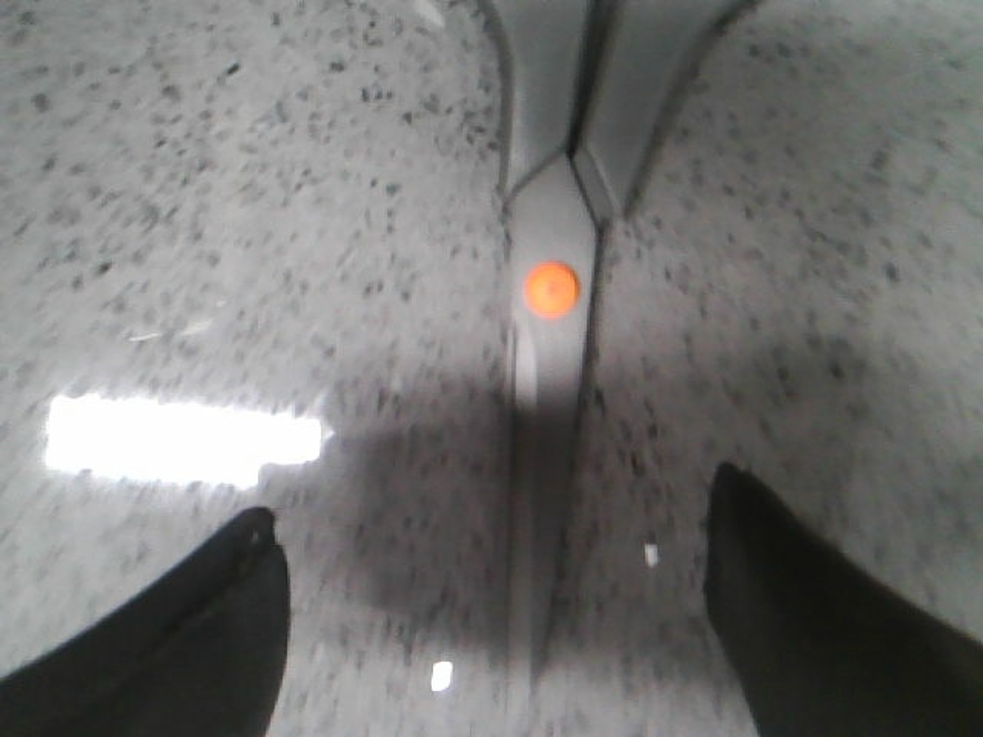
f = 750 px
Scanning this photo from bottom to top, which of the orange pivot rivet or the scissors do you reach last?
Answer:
The scissors
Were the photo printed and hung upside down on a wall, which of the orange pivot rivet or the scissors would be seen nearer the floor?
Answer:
The scissors
